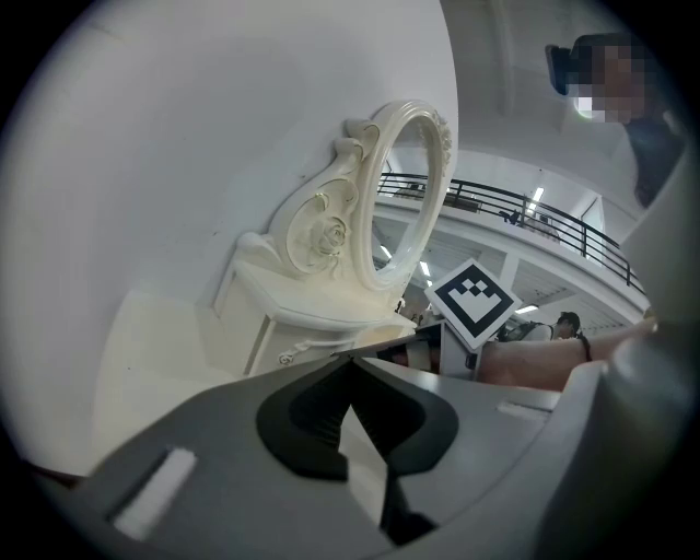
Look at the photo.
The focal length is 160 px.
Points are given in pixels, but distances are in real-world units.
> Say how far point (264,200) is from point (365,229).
20.6 cm
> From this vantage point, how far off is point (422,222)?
69.4 cm
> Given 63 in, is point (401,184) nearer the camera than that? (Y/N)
N
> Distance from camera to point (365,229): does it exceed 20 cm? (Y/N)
Y
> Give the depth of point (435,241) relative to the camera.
324.1 cm
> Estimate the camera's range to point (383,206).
350.7 cm
